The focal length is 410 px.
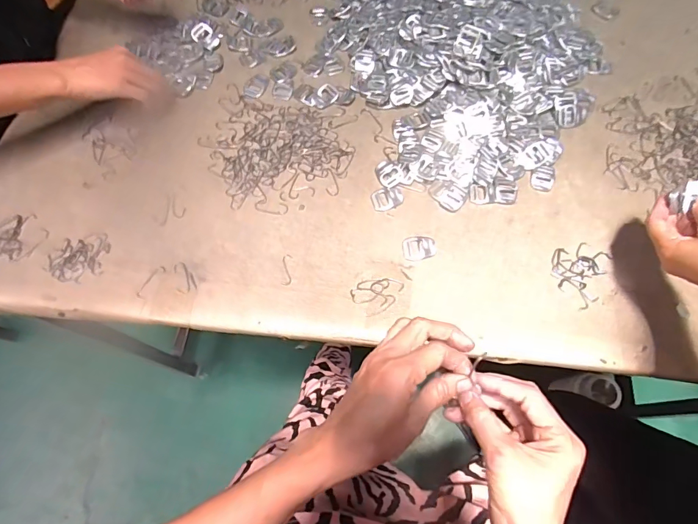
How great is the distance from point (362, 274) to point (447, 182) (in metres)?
0.166

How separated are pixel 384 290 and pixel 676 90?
520mm

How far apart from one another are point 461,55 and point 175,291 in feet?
1.572

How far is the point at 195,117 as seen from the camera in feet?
1.909

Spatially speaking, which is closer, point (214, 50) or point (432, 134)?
point (432, 134)

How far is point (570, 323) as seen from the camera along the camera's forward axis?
45.1 cm

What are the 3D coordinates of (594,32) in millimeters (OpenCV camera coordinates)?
(371, -346, 620)

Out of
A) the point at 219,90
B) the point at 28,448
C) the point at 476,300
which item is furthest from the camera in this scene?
the point at 28,448

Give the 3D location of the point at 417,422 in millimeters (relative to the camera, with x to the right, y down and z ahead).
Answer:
(49, 114, 292)

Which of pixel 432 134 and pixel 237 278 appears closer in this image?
pixel 237 278

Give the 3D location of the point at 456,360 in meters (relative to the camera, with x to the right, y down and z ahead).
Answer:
(0.081, 0.074, 0.309)

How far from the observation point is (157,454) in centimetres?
116.4

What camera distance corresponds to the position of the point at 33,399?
121.6 centimetres

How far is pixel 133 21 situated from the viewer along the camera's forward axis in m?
0.681

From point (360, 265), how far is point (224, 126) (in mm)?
282

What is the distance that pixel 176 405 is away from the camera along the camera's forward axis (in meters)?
1.198

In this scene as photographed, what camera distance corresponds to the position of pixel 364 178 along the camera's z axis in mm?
538

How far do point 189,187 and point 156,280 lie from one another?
0.427ft

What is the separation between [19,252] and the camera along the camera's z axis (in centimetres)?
50.6

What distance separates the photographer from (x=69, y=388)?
121.3 cm

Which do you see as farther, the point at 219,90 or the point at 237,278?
the point at 219,90

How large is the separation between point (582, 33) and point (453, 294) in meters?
0.459

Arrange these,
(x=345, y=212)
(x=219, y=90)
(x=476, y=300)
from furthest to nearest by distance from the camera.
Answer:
(x=219, y=90)
(x=345, y=212)
(x=476, y=300)
